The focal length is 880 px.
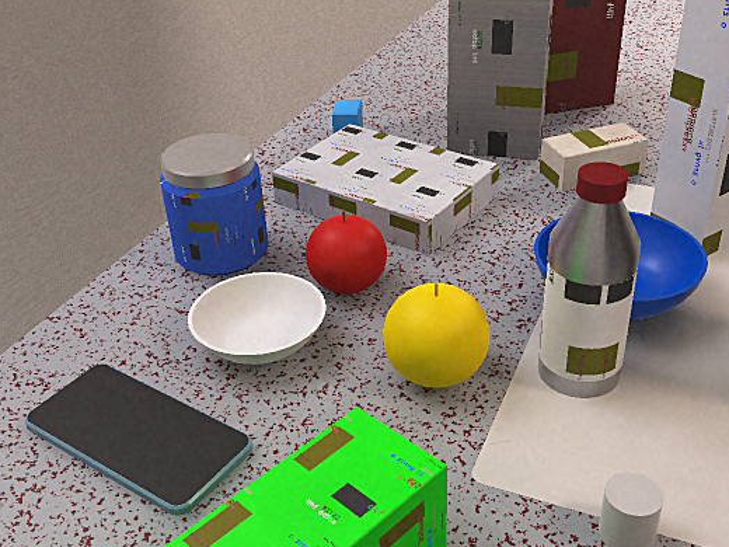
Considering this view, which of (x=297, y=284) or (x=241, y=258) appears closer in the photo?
(x=297, y=284)

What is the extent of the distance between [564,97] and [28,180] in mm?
1649

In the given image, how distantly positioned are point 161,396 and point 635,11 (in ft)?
3.114

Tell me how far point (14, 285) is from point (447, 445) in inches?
58.76

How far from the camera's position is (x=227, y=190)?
0.705 m

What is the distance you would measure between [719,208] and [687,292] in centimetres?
11.7

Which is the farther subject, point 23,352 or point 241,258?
point 241,258

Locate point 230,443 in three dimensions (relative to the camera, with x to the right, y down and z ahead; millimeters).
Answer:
(-87, 111, 573)

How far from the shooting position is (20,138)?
8.023 ft

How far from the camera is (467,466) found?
0.559 m

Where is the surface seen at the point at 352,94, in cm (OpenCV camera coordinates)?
(-1.4, -21.4, 105.9)

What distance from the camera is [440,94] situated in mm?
1047

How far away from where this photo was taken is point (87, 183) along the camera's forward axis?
220.7cm

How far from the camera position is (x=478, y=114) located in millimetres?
887

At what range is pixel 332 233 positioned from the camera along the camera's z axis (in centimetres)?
68.8

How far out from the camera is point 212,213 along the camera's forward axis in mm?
709
